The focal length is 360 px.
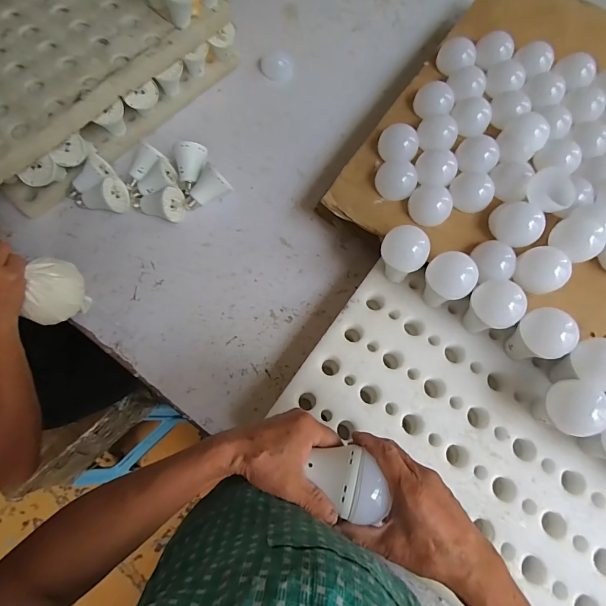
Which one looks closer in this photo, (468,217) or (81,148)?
(468,217)

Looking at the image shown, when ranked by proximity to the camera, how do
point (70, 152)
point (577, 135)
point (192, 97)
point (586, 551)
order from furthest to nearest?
point (192, 97)
point (70, 152)
point (577, 135)
point (586, 551)

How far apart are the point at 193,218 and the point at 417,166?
418 millimetres

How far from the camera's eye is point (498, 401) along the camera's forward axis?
1.710 feet

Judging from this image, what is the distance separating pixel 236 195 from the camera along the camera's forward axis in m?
0.71

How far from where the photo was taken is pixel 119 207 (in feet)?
2.27

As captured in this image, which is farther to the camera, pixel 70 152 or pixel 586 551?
pixel 70 152

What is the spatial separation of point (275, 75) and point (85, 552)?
2.859 feet

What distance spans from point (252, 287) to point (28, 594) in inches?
18.59

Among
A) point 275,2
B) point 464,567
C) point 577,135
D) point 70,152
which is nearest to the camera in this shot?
point 464,567

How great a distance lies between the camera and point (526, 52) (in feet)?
2.12

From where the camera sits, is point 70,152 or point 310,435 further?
point 70,152

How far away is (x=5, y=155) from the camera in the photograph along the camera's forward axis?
0.61m

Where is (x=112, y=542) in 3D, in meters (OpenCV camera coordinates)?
(-0.159, 0.200, 0.301)

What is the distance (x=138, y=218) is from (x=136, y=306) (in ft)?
0.58

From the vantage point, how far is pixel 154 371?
0.61 meters

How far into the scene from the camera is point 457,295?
496 mm

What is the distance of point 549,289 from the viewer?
507 mm

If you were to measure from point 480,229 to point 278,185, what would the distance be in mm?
378

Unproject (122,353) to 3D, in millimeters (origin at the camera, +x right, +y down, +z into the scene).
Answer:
(-311, 87, 622)

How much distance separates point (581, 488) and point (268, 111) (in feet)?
2.77

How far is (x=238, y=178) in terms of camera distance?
720mm

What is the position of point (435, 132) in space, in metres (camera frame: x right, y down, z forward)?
(0.220, -0.284, 0.601)
